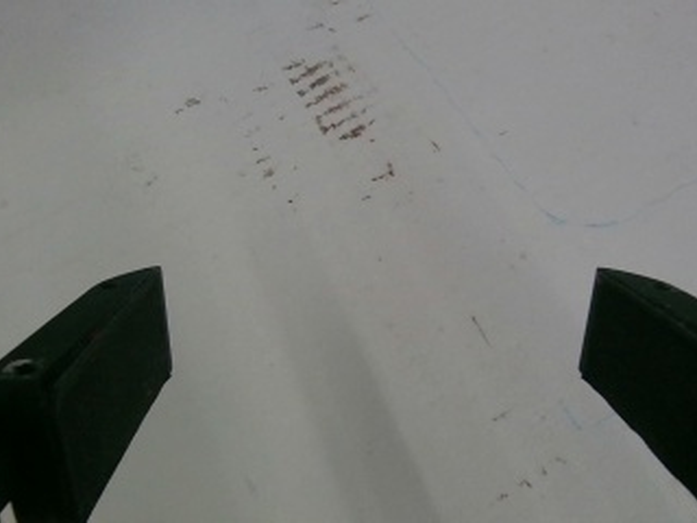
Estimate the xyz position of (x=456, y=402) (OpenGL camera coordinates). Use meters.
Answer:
(0.048, -0.063, -0.213)

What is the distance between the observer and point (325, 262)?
0.243m

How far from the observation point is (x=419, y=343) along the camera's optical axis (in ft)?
0.737

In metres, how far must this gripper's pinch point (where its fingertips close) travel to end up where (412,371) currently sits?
0.118

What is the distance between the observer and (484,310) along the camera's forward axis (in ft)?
0.756

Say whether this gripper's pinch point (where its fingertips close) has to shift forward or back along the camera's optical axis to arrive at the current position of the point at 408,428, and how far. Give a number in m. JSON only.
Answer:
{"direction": "forward", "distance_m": 0.097}

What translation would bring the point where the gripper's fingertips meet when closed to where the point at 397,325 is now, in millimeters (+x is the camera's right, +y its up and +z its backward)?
(19, -24, -115)

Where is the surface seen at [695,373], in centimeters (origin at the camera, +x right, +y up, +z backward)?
(5.2, -1.7, -7.3)

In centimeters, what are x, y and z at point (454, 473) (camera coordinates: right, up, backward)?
(4.4, -9.0, -20.1)

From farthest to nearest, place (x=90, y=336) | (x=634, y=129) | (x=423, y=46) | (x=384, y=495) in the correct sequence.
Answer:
(x=423, y=46)
(x=634, y=129)
(x=384, y=495)
(x=90, y=336)

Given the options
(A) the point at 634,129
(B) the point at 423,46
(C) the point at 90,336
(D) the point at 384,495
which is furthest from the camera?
(B) the point at 423,46

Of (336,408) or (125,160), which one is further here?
(125,160)

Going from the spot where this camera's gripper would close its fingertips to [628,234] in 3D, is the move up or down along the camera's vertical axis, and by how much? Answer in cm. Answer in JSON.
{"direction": "up", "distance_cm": 2.0}

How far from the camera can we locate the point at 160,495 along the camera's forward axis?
20.0 cm

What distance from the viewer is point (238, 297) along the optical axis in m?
0.236

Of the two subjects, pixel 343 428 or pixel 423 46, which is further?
pixel 423 46

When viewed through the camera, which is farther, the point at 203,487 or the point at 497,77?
the point at 497,77

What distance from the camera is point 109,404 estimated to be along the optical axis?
0.237 ft

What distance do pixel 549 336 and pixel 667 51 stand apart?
20.3 cm

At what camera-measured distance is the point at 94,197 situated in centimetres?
26.3

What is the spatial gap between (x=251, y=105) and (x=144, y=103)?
6.8 cm

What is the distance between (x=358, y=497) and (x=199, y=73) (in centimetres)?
26.1

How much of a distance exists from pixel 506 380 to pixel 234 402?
12.4cm

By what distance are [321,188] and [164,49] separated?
0.506 feet

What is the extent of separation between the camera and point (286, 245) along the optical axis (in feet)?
0.811

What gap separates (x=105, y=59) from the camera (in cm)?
30.6
